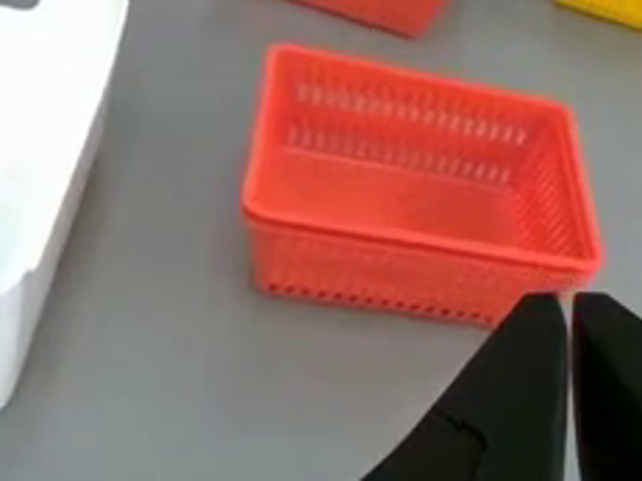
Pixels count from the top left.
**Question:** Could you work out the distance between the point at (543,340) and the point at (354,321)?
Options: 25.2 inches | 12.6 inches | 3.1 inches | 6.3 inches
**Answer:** 12.6 inches

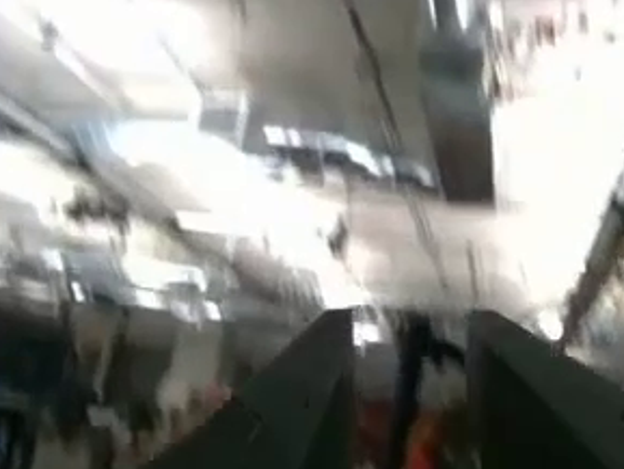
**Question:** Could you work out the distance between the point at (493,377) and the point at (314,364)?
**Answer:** 0.9 inches.

